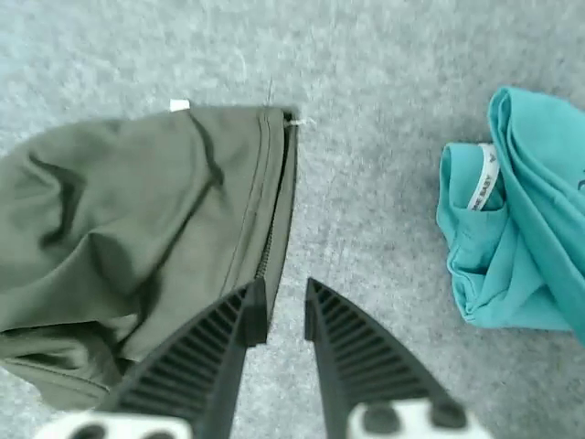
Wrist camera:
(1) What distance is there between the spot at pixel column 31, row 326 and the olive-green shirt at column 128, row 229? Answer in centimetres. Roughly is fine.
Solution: 8 centimetres.
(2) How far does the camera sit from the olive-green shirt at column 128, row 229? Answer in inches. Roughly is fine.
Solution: 11 inches.
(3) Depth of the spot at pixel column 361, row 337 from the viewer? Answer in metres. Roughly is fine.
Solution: 0.10 metres.
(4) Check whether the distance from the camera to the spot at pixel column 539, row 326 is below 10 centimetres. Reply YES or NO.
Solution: NO.
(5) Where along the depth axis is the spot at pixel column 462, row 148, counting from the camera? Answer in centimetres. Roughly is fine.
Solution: 24 centimetres.
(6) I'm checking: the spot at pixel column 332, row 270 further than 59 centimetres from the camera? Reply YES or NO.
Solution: NO.
